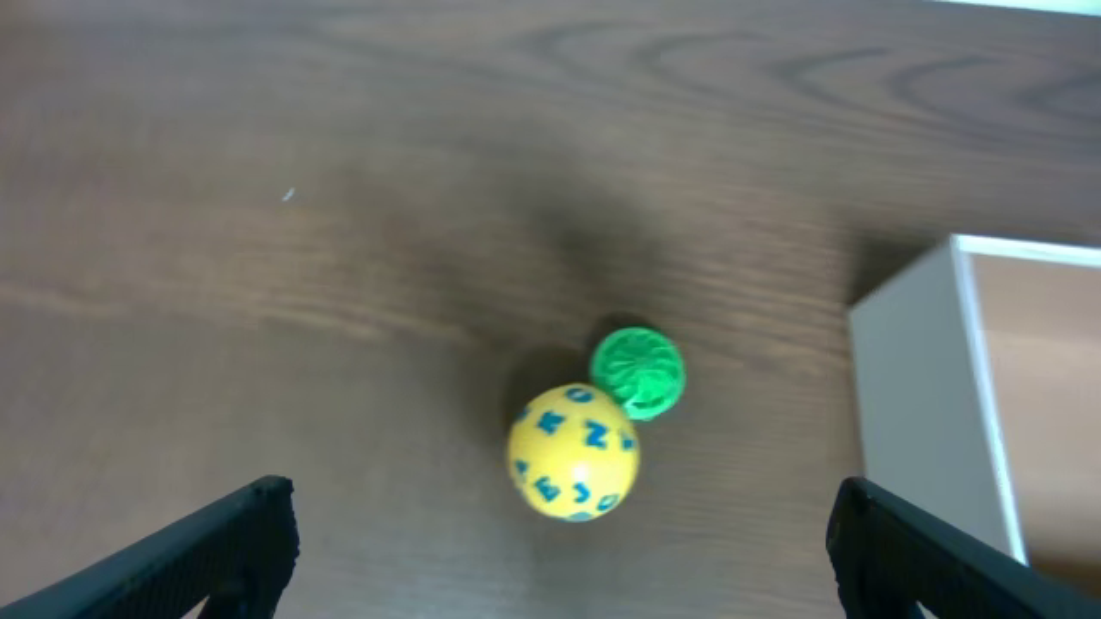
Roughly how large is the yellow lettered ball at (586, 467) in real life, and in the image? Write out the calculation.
True size ≈ 6.3 cm
Endpoints: (526, 407), (620, 501)
Size in pixels = √((620 - 526)² + (501 - 407)²) = 133 px
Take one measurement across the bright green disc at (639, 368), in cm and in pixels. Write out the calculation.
True size ≈ 5.2 cm
Endpoints: (605, 337), (675, 401)
Size in pixels = √((675 - 605)² + (401 - 337)²) = 95 px
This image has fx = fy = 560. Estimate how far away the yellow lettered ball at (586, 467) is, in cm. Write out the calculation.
Depth = focal length × true size / size in pixels = 560 × 6.3 / 133 = 26.5 cm
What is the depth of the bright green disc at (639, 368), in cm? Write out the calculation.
Depth = focal length × true size / size in pixels = 560 × 5.2 / 95 = 30.7 cm
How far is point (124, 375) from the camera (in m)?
0.322
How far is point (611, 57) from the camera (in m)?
0.434
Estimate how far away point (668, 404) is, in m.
0.307
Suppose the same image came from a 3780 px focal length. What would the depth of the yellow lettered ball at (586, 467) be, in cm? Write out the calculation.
Depth = focal length × true size / size in pixels = 3780 × 6.3 / 133 = 179.1 cm
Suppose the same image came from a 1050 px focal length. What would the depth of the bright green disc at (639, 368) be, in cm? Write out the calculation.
Depth = focal length × true size / size in pixels = 1050 × 5.2 / 95 = 57.5 cm
